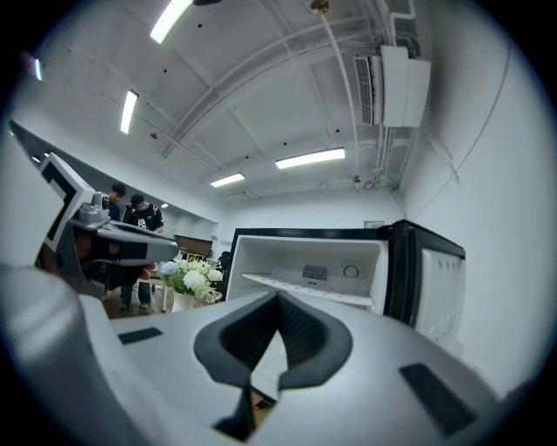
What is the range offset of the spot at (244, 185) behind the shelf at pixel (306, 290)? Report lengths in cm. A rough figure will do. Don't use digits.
three hundred seventy-nine centimetres
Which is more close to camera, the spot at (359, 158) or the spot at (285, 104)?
the spot at (285, 104)
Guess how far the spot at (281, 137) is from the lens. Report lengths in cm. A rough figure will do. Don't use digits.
two hundred thirty-seven centimetres
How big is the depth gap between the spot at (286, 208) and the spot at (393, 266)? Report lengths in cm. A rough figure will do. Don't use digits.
three hundred fifty-nine centimetres
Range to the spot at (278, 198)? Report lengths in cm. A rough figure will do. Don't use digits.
four hundred two centimetres
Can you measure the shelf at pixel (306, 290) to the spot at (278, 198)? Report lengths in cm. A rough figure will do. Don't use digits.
three hundred eighty-four centimetres
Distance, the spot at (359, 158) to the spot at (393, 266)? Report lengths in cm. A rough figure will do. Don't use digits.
two hundred eighty-eight centimetres
